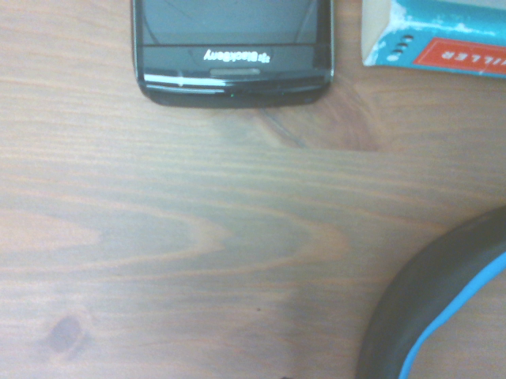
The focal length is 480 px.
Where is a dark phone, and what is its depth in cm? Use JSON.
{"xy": [206, 53], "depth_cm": 13.8}
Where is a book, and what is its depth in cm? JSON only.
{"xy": [455, 35], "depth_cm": 12.7}
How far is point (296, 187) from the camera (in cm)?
15.3
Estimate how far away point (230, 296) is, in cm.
15.3
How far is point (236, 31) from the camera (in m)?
0.138
